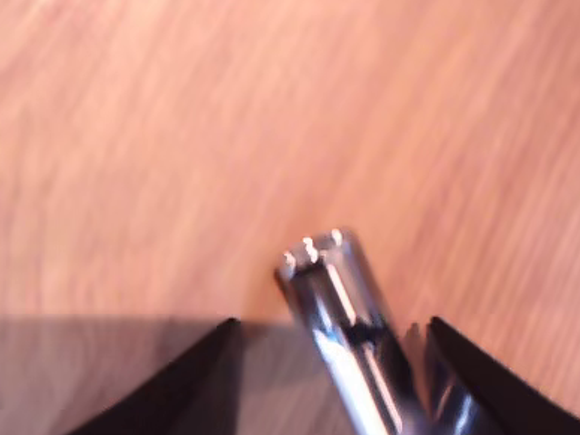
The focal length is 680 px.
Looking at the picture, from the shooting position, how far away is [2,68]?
0.125 m

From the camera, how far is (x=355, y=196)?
14.3 centimetres

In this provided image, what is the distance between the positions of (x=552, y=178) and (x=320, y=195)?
0.181 feet

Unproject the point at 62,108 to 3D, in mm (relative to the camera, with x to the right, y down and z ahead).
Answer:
(-42, -20, 128)

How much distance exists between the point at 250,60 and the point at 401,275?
5.6 cm

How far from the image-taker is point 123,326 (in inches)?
5.31

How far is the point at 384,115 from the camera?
14.3 centimetres

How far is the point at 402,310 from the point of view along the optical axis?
0.486 ft

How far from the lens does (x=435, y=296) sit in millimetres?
150

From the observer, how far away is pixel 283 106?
138 millimetres

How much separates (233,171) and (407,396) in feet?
0.186

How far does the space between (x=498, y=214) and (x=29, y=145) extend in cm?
9.8

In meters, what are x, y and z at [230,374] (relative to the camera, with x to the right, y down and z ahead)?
(-0.010, 0.027, 0.118)

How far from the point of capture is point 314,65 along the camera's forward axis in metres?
0.138

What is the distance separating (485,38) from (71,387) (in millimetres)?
112

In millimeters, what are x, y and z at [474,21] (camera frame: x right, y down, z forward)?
(40, -43, 145)

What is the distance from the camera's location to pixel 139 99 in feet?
0.431

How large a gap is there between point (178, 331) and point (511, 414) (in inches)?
2.72
